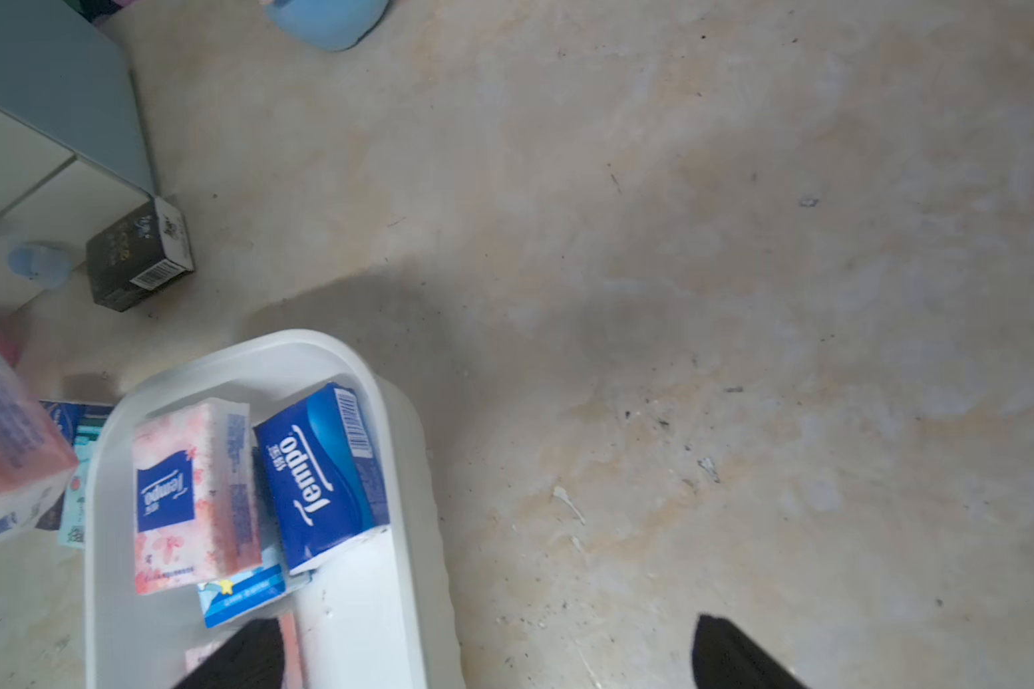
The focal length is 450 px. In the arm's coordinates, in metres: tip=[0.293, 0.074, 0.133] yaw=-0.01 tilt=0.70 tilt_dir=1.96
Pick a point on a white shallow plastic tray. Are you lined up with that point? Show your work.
White shallow plastic tray: at (372, 610)
Going straight down, the gripper lands at: (553, 553)
Offset right in the image ≈ -0.093 m
Offset up in the image ≈ -0.032 m
Image right, in the arm's axes = (cos(yaw), sin(yaw)) = (cos(-0.01), sin(-0.01)) = (1.000, -0.010)
Image up, in the arm's axes = (-sin(yaw), cos(yaw)) = (0.010, 1.000)
Move = offset right · image right + offset up · image up = -0.093 · (1.000, -0.010) + (-0.032) · (0.010, 1.000) = (-0.093, -0.031) m
New position = tip + move = (0.293, 0.074) + (-0.093, -0.031) = (0.200, 0.043) m
Length of the move = √((-0.093)² + (-0.031)²) = 0.098 m
Lined up (within 0.02 m)? 0.098 ≥ 0.02, so no
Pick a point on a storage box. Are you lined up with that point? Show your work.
Storage box: at (137, 256)
Going straight down, the gripper lands at: (553, 553)
Offset right in the image ≈ -0.258 m
Offset up in the image ≈ 0.161 m
Image right, in the arm's axes = (cos(yaw), sin(yaw)) = (cos(-0.01), sin(-0.01)) = (1.000, -0.010)
Image up, in the arm's axes = (-sin(yaw), cos(yaw)) = (0.010, 1.000)
Move = offset right · image right + offset up · image up = -0.258 · (1.000, -0.010) + 0.161 · (0.010, 1.000) = (-0.256, 0.164) m
New position = tip + move = (0.293, 0.074) + (-0.256, 0.164) = (0.037, 0.238) m
Length of the move = √((-0.256)² + 0.164²) = 0.304 m
Lined up (within 0.02 m)? 0.304 ≥ 0.02, so no
